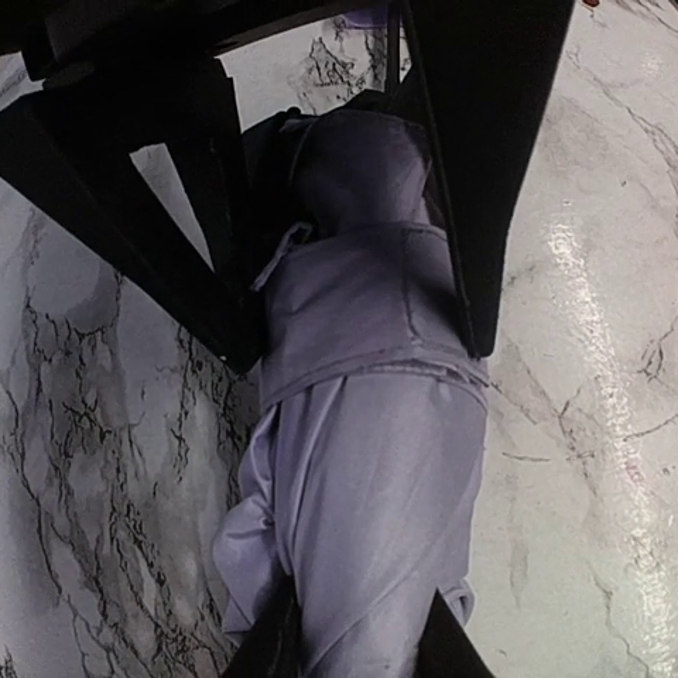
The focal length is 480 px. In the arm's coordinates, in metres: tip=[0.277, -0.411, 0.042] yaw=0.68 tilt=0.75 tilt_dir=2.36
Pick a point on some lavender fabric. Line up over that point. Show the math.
Lavender fabric: at (360, 473)
Spot straight below the gripper: (356, 597)
Error right in the picture ≈ 0.004 m
Error up in the picture ≈ 0.025 m
Picture right, in the arm's axes = (cos(yaw), sin(yaw)) = (cos(0.68), sin(0.68)) = (0.778, 0.629)
Picture up, in the arm's axes = (-sin(yaw), cos(yaw)) = (-0.629, 0.778)
Move = error right · picture right + error up · picture up = 0.004 · (0.778, 0.629) + 0.025 · (-0.629, 0.778) = (-0.013, 0.022) m
New position = tip + move = (0.277, -0.411) + (-0.013, 0.022) = (0.264, -0.389) m
Length of the move = √((-0.013)² + 0.022²) = 0.026 m
Lined up before the move (within 0.02 m)? 0.026 ≥ 0.02, so no
